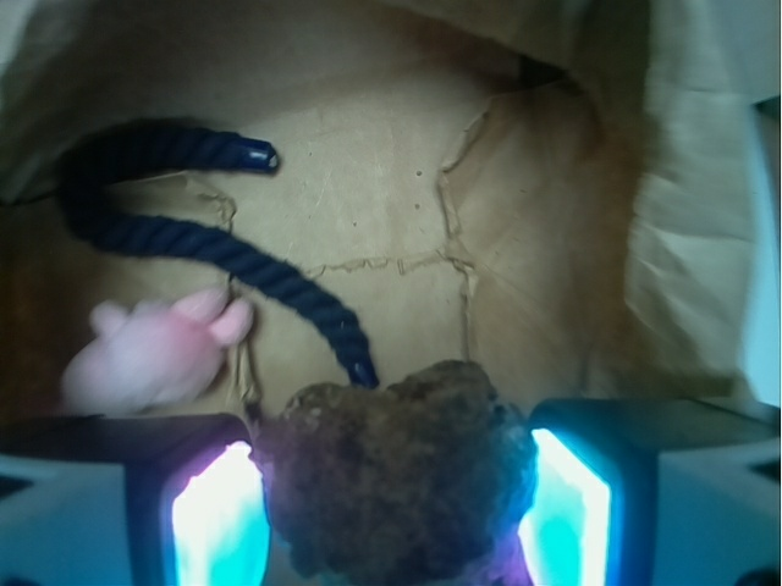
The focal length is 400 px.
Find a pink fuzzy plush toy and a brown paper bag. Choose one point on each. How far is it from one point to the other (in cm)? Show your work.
Pink fuzzy plush toy: pixel (153, 348), depth ~ 14.9 cm
Brown paper bag: pixel (538, 244), depth ~ 18.4 cm
Offset across the image ~ 16.5 cm
Depth offset = 18.4 - 14.9 = 3.5 cm
Distance = sqrt(offset across the image**2 + depth offset**2) = sqrt(16.5**2 + 3.5**2) = 16.9 cm
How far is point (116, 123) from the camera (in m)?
0.158
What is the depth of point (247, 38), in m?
0.147
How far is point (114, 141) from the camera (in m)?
0.160
